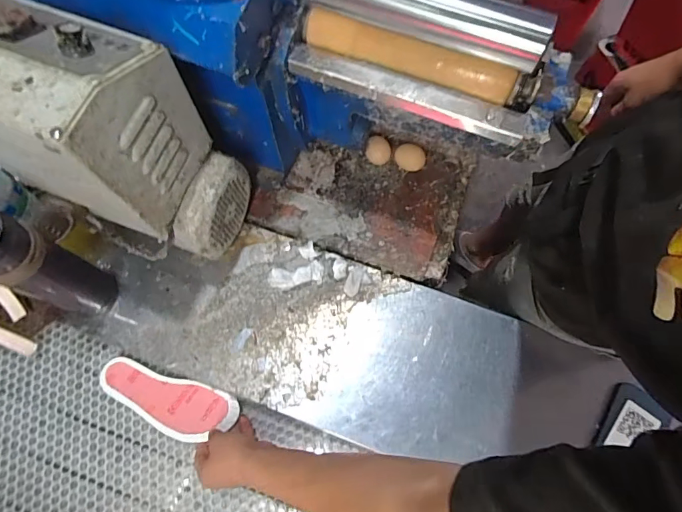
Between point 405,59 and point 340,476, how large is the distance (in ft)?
1.427

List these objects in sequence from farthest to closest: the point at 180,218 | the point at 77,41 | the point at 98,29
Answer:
the point at 180,218
the point at 98,29
the point at 77,41

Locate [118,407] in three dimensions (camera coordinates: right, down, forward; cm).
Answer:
(-33.1, 22.5, 64.9)

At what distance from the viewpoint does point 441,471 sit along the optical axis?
0.355 meters

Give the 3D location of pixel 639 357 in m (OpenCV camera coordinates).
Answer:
(0.186, 0.063, 0.272)

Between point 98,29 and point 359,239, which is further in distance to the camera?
point 359,239

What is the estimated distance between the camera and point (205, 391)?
63.6 centimetres

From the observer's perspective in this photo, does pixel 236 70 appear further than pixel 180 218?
No

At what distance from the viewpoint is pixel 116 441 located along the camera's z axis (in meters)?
0.636

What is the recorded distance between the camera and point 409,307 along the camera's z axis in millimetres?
671

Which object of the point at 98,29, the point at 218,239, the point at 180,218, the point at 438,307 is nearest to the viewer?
the point at 98,29

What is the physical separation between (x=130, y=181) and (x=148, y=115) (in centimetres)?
6.7

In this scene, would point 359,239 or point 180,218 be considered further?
point 359,239

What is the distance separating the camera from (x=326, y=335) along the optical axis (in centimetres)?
65.5

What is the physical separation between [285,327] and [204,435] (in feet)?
0.603

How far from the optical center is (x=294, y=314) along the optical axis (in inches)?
26.15

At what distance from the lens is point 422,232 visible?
2.230 feet

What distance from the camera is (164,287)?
0.672 m

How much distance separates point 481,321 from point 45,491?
0.670 meters

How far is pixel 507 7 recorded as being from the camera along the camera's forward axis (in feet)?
1.319

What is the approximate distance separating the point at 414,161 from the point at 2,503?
77.5 centimetres

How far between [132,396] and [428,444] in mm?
433

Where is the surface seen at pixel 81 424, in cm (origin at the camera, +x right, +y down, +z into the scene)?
(-38.0, 24.6, 63.9)
